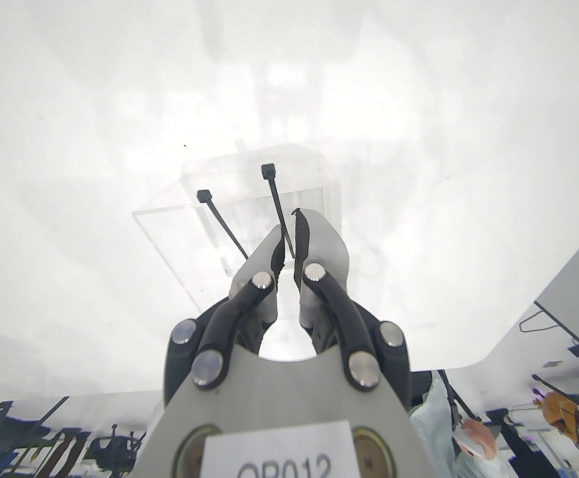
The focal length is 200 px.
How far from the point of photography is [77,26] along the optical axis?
0.082 meters

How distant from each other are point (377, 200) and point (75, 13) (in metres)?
0.167

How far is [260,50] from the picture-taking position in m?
0.090

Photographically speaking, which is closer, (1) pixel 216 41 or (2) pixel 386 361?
(2) pixel 386 361

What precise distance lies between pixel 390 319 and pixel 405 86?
0.204m

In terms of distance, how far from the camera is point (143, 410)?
86.00 inches

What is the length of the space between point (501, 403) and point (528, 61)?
4065mm

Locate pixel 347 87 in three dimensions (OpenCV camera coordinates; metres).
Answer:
(0.022, -0.067, 0.098)

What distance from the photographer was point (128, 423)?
2.429m

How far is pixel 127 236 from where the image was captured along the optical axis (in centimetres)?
14.7

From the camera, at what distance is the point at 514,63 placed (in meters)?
0.094

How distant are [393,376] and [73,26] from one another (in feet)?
0.585

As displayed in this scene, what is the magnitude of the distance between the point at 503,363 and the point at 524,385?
2.857 ft

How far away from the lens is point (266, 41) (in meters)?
0.088

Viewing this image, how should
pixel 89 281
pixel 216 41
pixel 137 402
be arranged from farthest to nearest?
pixel 137 402 > pixel 89 281 > pixel 216 41

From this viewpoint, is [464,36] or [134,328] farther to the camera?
[134,328]

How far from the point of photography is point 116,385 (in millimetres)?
302

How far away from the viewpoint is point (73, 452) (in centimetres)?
255.5

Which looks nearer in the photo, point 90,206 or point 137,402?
point 90,206

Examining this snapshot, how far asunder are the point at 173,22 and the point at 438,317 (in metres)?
0.297

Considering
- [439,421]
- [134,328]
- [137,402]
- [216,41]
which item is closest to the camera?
[216,41]

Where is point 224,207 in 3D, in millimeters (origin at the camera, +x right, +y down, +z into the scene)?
(-52, -12, 135)

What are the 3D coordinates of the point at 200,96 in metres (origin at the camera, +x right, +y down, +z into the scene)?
(-0.050, -0.063, 0.099)
